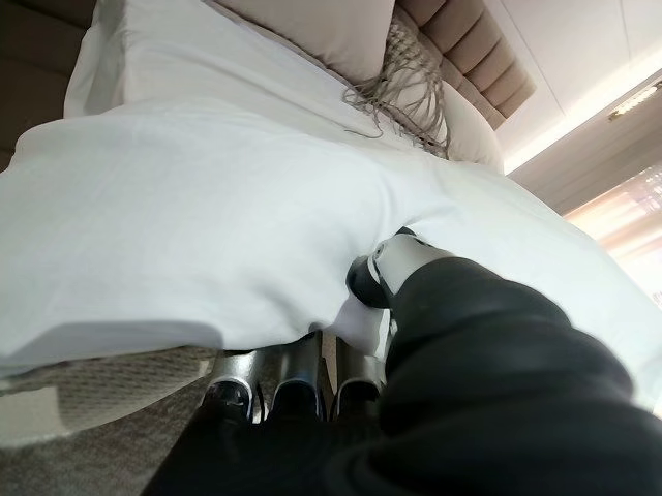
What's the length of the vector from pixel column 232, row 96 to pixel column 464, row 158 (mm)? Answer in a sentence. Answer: It's about 977 mm.
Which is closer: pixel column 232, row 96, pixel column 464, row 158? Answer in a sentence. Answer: Pixel column 232, row 96 is nearer the lens.
